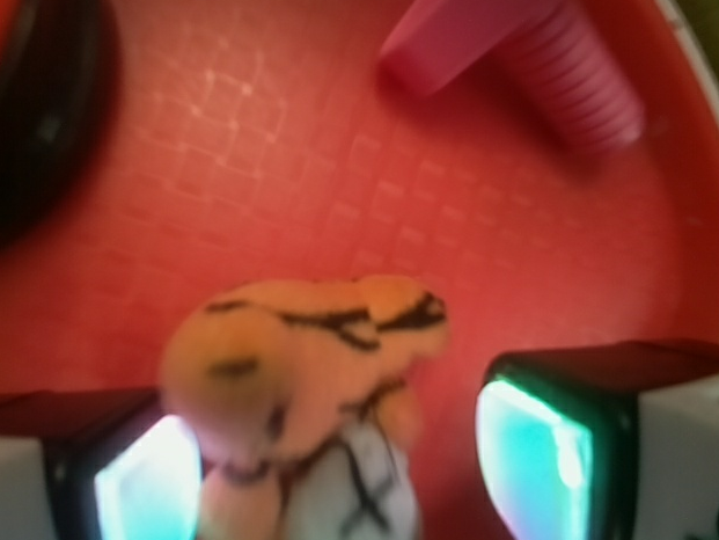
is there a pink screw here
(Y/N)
Y.
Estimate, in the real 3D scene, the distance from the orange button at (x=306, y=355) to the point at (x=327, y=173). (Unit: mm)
Orange button not found.
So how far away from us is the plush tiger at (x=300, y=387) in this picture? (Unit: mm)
53
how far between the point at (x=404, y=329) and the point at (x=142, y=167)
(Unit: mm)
61
